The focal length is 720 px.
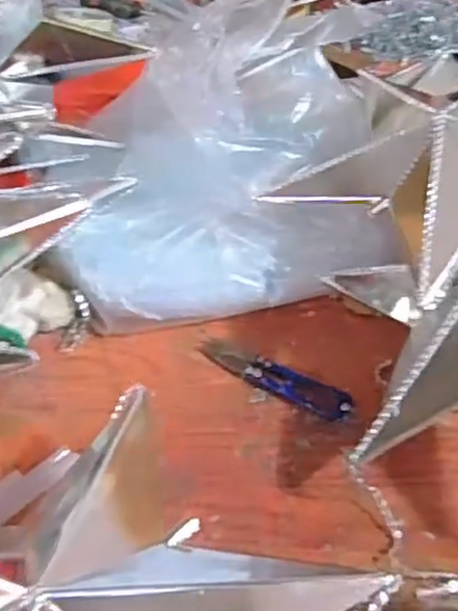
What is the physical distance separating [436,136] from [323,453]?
0.718ft

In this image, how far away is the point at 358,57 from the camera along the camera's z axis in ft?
3.297

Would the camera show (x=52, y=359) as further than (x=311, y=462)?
Yes

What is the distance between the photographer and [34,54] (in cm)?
121.7

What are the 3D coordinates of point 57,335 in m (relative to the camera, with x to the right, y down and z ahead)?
(-0.130, 0.020, 0.557)

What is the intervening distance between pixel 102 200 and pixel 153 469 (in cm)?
23.2

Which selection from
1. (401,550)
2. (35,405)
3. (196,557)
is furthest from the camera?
(35,405)

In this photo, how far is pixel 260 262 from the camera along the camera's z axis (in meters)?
0.547

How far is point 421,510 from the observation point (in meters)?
0.435

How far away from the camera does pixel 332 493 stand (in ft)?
1.463

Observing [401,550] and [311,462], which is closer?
[401,550]

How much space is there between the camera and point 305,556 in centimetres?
41.3

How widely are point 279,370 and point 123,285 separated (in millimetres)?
134

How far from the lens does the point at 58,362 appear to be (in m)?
0.533

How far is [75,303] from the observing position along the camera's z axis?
1.824ft

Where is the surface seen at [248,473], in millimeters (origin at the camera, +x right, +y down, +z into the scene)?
(12, 99, 459)

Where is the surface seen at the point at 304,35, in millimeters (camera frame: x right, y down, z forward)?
(70, -248, 633)

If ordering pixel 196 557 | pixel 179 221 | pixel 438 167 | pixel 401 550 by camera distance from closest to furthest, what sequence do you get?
pixel 196 557, pixel 401 550, pixel 438 167, pixel 179 221

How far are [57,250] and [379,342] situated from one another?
0.256 meters

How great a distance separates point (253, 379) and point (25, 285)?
0.203 metres

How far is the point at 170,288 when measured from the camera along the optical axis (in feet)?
1.784

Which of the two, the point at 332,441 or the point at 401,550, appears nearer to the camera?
the point at 401,550

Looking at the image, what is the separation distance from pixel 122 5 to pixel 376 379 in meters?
0.832
